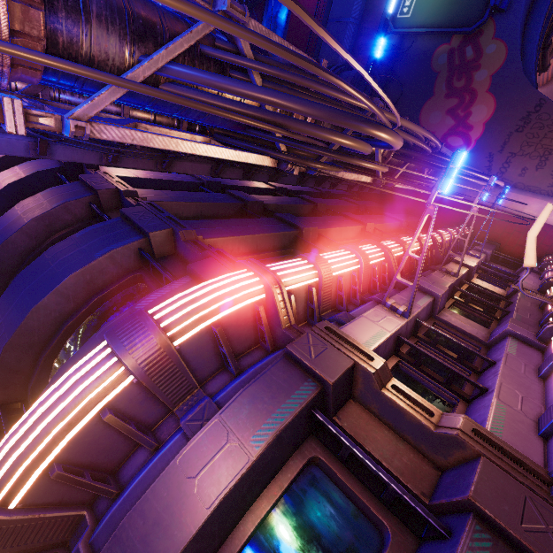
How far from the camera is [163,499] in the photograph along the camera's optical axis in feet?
9.36

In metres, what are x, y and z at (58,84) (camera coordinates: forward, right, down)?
(3.77, -2.89, -2.55)

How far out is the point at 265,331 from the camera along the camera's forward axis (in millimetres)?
4545

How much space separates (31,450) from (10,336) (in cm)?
300

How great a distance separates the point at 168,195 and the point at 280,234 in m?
4.21

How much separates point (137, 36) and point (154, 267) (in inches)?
144

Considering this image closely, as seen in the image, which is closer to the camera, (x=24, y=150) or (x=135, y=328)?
(x=135, y=328)

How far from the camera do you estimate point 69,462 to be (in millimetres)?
3263

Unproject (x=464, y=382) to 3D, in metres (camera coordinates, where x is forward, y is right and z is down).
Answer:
(5.56, 3.70, 2.09)

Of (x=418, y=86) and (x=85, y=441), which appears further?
(x=418, y=86)

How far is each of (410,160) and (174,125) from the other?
27.0 feet

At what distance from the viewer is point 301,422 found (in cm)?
329

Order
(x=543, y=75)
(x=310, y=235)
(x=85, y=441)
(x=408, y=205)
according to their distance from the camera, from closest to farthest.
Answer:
(x=85, y=441)
(x=310, y=235)
(x=408, y=205)
(x=543, y=75)

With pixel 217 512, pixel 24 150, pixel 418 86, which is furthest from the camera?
pixel 418 86

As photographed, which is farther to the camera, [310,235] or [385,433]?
[310,235]

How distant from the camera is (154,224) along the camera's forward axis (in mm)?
6238

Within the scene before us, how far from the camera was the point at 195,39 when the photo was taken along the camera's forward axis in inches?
151

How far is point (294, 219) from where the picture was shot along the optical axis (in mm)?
10560

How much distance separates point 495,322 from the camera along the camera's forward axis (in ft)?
27.3

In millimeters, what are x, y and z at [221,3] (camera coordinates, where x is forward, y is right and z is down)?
(3862, -745, -3721)

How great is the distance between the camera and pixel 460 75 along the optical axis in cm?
1683

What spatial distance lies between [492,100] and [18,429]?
2307 cm

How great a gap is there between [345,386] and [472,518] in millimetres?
1578
